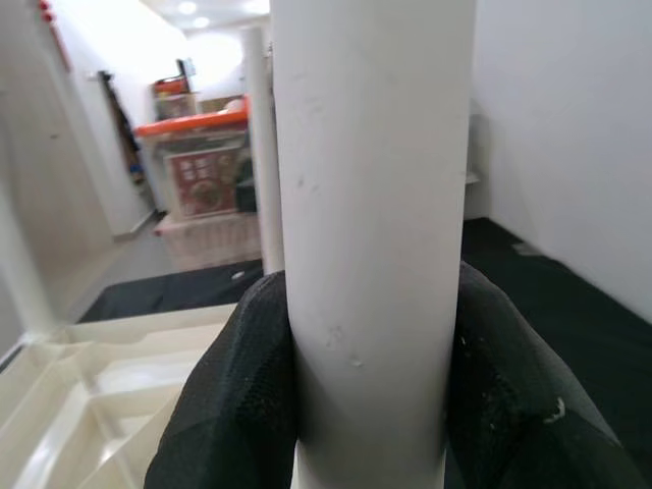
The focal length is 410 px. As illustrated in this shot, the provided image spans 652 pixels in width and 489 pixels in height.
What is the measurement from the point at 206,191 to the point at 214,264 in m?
0.211

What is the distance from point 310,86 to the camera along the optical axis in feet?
0.196

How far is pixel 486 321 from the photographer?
67 mm

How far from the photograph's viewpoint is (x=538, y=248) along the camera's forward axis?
2.288 feet

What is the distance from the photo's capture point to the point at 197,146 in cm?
108.9

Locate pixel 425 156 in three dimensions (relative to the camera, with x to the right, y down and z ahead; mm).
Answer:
(14, -12, 59)

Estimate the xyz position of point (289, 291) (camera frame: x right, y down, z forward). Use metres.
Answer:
(-0.007, 0.009, 0.070)

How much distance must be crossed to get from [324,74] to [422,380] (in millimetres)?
50

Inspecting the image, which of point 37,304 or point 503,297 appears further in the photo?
point 37,304

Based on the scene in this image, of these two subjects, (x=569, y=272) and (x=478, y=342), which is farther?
(x=569, y=272)

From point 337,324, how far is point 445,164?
2.9cm

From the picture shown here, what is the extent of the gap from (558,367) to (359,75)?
2.01 inches

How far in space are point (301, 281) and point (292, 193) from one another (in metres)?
0.014

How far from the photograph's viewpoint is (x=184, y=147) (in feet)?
3.569

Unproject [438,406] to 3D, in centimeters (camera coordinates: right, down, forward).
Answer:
(1.8, 2.8, 7.0)

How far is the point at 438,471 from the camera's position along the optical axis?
0.076 m

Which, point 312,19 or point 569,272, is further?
point 569,272

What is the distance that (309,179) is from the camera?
6.3cm

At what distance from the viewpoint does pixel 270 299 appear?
0.075 meters

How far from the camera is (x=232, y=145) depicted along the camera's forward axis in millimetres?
1092

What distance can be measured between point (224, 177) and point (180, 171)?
0.118 m
